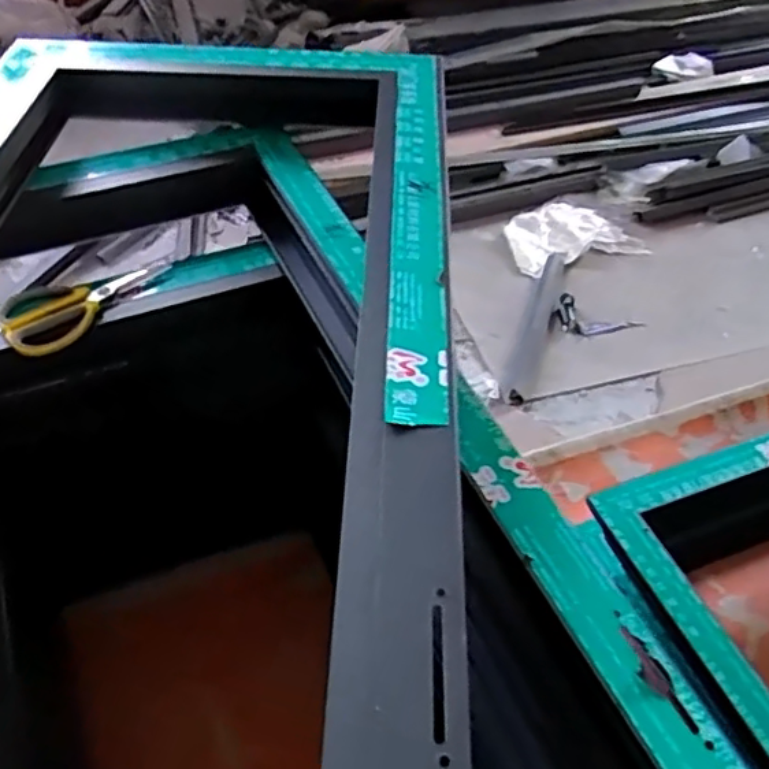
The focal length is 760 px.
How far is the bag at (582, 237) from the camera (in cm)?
156.0
